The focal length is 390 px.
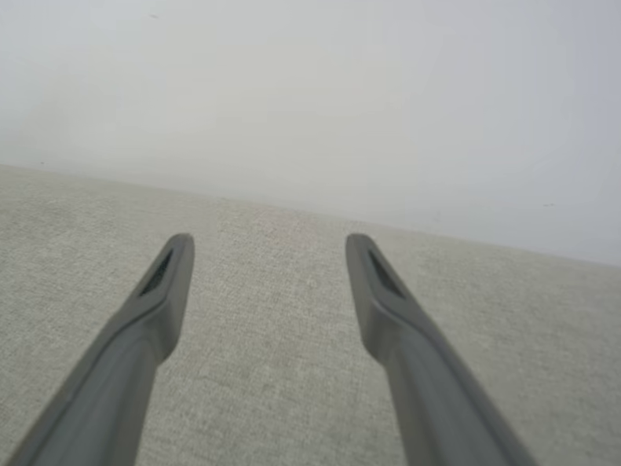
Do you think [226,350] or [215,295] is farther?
[215,295]

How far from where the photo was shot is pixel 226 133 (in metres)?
0.51

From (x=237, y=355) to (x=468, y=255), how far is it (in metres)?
0.20

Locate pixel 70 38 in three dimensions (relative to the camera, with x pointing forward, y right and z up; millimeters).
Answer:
(503, -344, 280)

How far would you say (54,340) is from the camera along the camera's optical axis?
0.18m

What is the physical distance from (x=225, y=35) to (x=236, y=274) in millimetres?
345

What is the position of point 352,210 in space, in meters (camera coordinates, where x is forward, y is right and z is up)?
(0.518, 0.056, 0.029)

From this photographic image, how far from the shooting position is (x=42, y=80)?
54.6 cm

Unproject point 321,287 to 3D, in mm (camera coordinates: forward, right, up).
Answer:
(243, 7, -34)

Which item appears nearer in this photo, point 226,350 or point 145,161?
point 226,350

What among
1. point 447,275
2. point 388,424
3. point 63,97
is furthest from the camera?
point 63,97

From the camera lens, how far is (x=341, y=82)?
1.478ft

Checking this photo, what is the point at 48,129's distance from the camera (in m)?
0.59

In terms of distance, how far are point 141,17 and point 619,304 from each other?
1.860ft

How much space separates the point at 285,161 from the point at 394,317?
1.464 ft

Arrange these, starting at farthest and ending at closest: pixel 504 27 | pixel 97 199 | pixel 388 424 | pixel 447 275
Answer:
pixel 504 27, pixel 97 199, pixel 447 275, pixel 388 424

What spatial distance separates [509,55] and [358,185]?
20.9 cm

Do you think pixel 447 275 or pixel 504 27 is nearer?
pixel 447 275

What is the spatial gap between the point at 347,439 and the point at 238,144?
0.43 m

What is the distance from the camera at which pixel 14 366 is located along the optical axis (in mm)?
167

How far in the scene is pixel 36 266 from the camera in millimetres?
236

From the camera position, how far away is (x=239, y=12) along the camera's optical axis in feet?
1.44

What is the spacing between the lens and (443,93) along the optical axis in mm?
432
